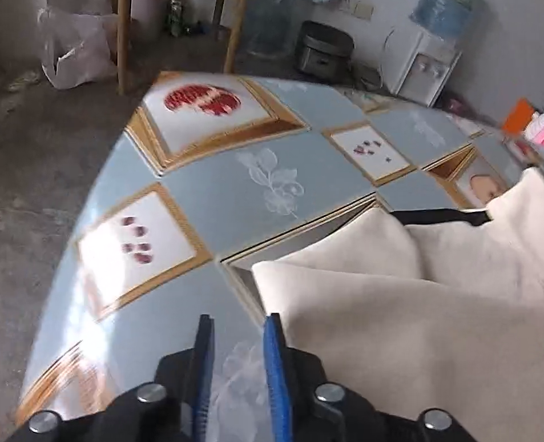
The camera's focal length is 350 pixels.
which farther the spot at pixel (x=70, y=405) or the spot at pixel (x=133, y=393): spot at pixel (x=70, y=405)
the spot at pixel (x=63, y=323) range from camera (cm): 14.8
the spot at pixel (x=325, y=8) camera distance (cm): 142.4
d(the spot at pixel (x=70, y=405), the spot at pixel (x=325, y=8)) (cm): 172.9
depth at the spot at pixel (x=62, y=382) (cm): 12.6
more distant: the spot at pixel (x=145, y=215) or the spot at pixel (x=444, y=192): spot at pixel (x=444, y=192)
